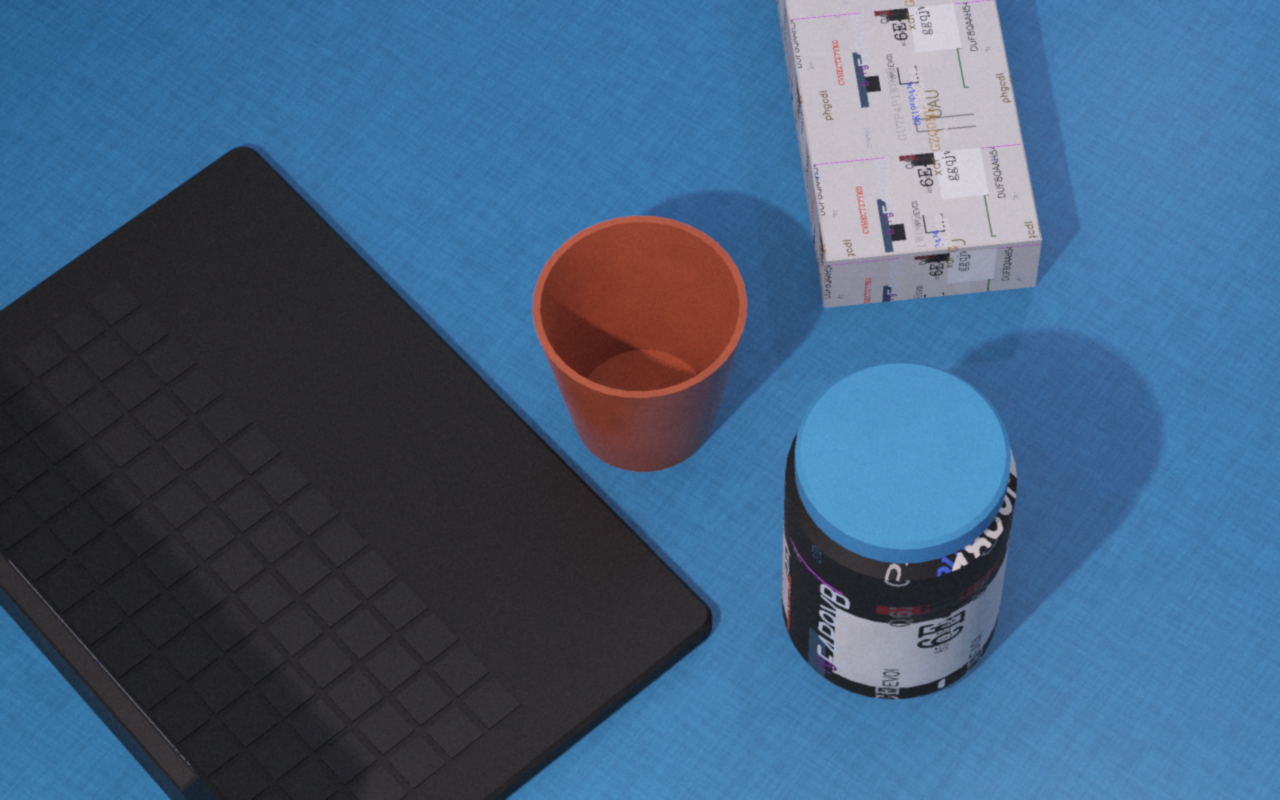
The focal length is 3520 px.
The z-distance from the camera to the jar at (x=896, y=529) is 1.28 m.
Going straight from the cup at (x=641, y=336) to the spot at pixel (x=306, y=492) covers 0.15 m.
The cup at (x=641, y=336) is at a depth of 1.46 m.
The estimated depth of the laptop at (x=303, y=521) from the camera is 1.42 m.
